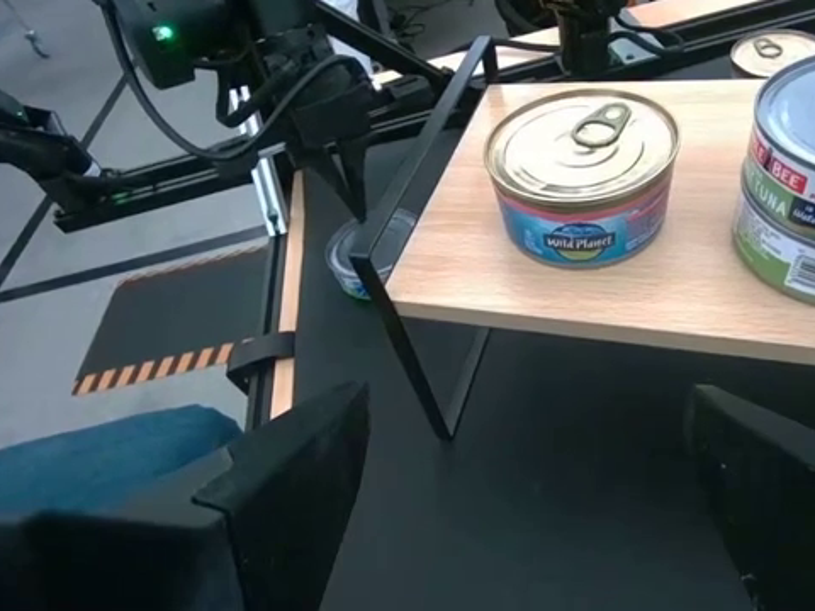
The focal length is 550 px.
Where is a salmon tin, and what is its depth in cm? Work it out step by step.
Position in the image: (590, 179)
Edges: (491, 178), (671, 178)
Span in pixels = 671 − 491 = 180 px
Physical span ≈ 7.7 cm
Distance from the camera = focal length × physical span / span in pixels = 550 × 7.7 / 180 = 23.5 cm
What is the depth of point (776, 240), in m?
0.210
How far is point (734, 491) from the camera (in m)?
0.089
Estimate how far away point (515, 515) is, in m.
0.334
